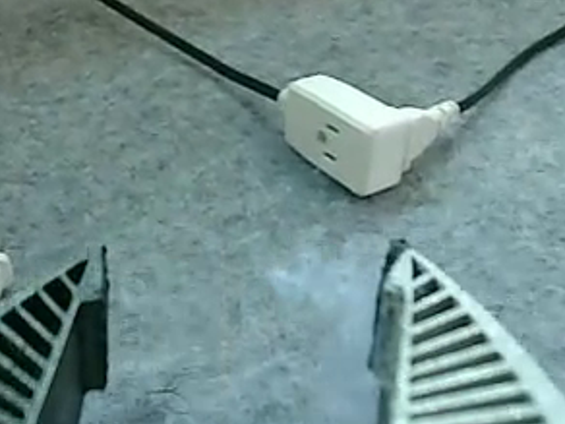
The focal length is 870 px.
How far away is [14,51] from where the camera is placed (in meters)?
0.392

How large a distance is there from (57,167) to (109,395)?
4.38 inches

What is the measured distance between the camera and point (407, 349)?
106mm

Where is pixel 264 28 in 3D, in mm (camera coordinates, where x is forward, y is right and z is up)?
(418, -8, 88)

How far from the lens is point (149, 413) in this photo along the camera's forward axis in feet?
0.802

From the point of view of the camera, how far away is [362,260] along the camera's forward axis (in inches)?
11.71

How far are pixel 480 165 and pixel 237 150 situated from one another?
0.298 ft

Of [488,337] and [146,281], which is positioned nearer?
[488,337]

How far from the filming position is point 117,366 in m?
0.256

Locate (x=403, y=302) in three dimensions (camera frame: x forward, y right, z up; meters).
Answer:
(0.114, 0.015, -0.011)

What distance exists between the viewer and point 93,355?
4.94 inches

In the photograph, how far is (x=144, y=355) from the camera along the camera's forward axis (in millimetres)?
260

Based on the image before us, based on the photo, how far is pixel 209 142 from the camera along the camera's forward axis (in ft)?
1.129

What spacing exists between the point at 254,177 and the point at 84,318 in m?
0.209

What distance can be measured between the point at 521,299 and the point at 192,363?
0.344 ft

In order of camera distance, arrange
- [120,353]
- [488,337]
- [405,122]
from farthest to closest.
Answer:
[405,122] > [120,353] > [488,337]

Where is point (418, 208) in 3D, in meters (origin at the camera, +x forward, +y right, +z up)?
(0.319, 0.047, 0.002)

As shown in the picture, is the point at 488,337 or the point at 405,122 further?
the point at 405,122

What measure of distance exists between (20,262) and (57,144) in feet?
0.222

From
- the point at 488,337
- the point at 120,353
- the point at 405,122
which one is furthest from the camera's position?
the point at 405,122

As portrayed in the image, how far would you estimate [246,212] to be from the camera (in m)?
0.312

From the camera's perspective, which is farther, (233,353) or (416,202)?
(416,202)

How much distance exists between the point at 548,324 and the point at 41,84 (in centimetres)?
22.3
